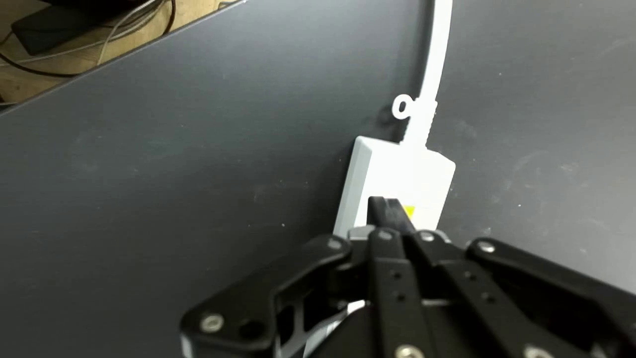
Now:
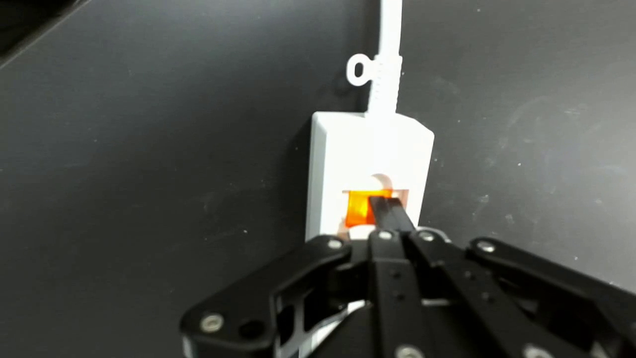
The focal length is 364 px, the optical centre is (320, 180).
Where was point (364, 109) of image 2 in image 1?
[400, 139]
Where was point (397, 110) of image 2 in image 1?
[427, 144]
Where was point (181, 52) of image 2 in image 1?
[267, 69]
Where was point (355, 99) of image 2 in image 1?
[393, 130]
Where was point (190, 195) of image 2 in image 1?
[245, 185]
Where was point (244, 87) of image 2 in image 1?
[309, 104]
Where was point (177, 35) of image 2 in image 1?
[267, 55]
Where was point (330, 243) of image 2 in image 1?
on the gripper
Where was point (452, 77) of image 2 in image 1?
[473, 124]
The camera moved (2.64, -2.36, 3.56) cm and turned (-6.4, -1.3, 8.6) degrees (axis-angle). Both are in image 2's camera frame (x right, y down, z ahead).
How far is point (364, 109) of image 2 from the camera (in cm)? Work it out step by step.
Same point in image 1: (400, 139)
Lens distortion: small
Without the rotation = (400, 139) rotated by (6.4, 1.3, -8.6) degrees = (400, 84)
Shift in x = 400 - 364 = 36 px
Pixels from centre = 400 - 320 = 80 px
Depth = (focal length * move right - pixels from centre * move ahead) / shift = (364 * 2.64 - 80 * 3.56) / 36 = (960.96 - 284.8) / 36 = 676.16 / 36 = 18.8 cm
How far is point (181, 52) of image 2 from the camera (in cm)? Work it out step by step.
Same point in image 1: (267, 69)
Lens distortion: small
Without the rotation = (267, 69) rotated by (6.4, 1.3, -8.6) degrees = (254, 33)
Shift in x = 254 - 181 = 73 px
Pixels from centre = 254 - 320 = -66 px
Depth = (focal length * move right - pixels from centre * move ahead) / shift = (364 * 2.64 - (-66) * 3.56) / 73 = (960.96 - (-234.96)) / 73 = 1195.92 / 73 = 16.4 cm
